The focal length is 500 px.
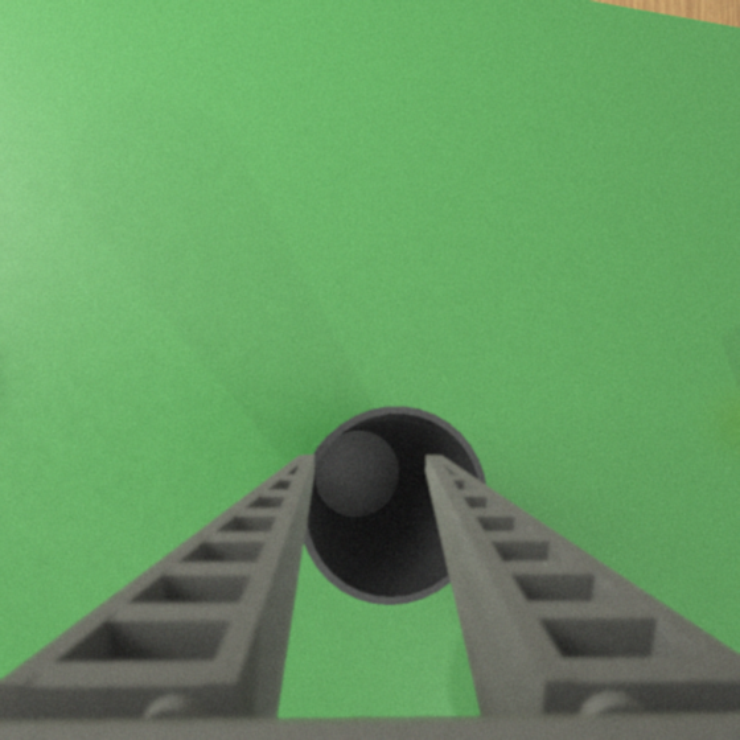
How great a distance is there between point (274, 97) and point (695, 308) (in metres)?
0.30

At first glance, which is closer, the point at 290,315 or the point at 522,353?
the point at 290,315

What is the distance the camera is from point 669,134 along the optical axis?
34.4 cm

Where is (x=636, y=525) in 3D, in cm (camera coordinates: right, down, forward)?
(17.0, 9.9, 31.9)

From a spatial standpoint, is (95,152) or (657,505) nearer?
(95,152)

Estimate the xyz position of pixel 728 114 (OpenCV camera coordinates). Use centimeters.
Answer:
(25.5, -18.2, 35.5)

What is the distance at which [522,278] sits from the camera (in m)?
0.31

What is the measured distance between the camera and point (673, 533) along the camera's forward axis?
0.32 m

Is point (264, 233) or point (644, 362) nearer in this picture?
point (264, 233)

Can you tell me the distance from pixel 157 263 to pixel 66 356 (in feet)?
0.22

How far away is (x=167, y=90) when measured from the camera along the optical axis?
277mm

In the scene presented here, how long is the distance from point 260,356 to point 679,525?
28.8 centimetres

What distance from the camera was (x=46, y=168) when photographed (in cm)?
26.2

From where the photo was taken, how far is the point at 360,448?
282mm

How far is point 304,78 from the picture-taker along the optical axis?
0.964 feet

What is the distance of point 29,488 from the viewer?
25.1 cm

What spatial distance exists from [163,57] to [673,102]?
1.091 ft
